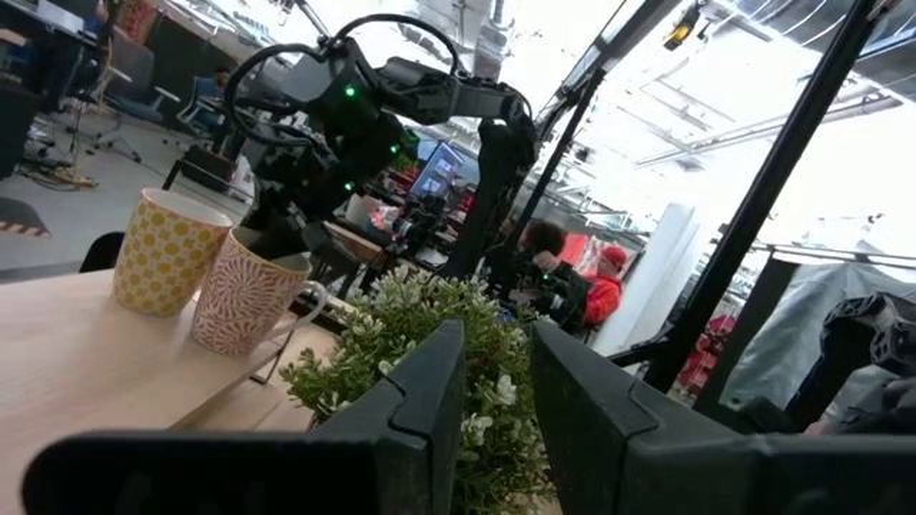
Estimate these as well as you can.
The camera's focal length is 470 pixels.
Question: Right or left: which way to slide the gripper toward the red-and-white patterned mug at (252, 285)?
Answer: That's left.

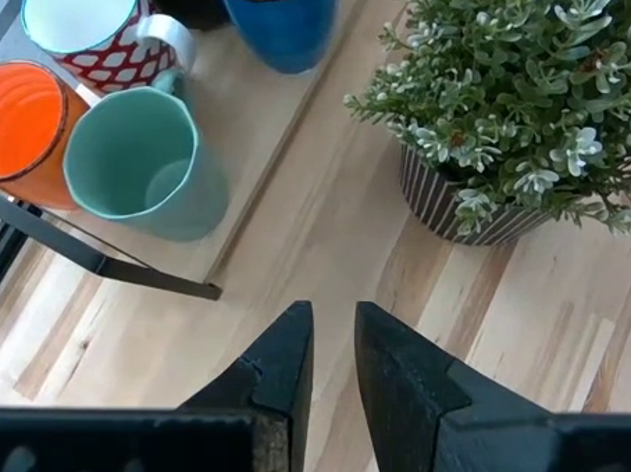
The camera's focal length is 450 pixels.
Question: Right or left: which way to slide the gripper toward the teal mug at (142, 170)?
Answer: That's left.

